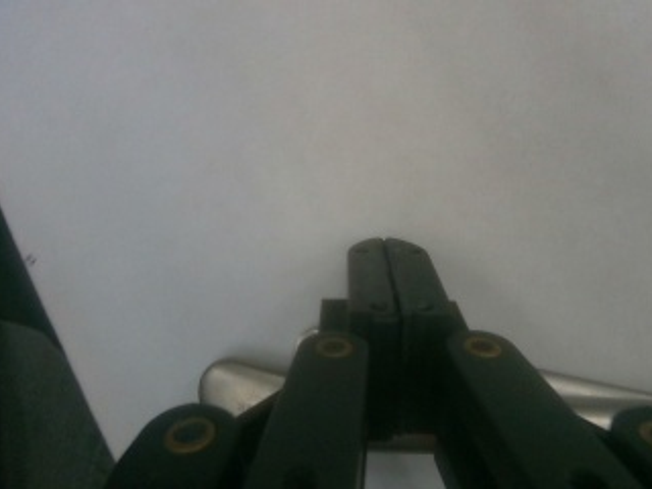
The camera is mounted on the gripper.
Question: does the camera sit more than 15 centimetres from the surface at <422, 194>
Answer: No.

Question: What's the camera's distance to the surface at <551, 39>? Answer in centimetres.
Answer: 11.5 centimetres or so.

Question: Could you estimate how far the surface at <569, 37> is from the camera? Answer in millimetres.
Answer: The depth is 115 millimetres.

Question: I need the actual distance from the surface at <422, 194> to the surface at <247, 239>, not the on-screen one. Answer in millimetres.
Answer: Best guess: 48 millimetres.

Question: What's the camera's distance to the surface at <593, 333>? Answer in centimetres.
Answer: Around 10.5 centimetres.

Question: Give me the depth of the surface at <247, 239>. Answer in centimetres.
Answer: Maybe 11.9 centimetres.

